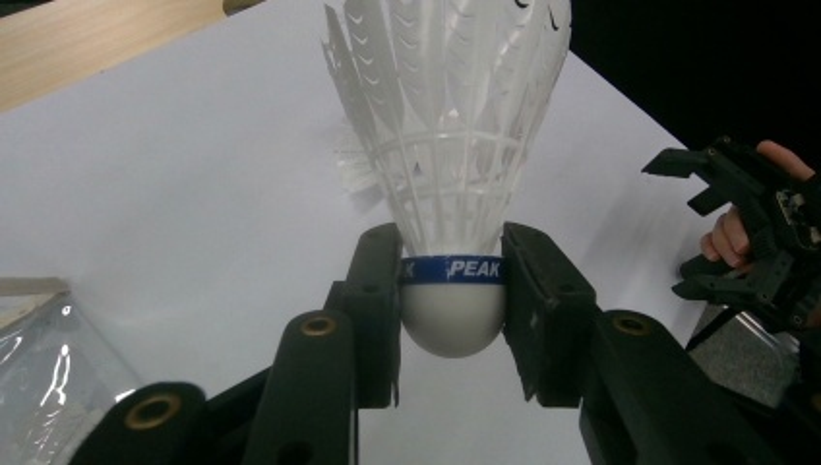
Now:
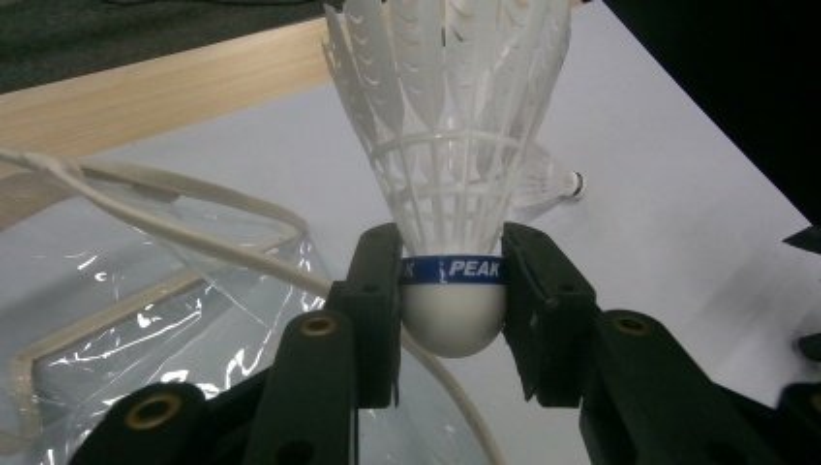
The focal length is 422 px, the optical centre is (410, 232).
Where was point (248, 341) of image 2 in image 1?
out of view
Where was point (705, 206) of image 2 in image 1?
[572, 143]
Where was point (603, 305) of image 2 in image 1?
hidden
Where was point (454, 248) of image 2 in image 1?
moved
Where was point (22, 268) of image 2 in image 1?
out of view
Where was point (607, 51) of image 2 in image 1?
out of view
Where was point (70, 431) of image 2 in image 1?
out of view
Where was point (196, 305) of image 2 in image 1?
out of view
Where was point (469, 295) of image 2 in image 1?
moved
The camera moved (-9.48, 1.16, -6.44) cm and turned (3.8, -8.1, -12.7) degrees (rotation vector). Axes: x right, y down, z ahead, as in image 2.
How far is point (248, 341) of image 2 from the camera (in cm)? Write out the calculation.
Same point in image 1: out of view, so can't triangulate
Estimated depth ≈ 31.2 cm
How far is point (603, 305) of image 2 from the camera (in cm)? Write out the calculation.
Same point in image 1: hidden, so can't triangulate
Estimated depth ≈ 38.9 cm
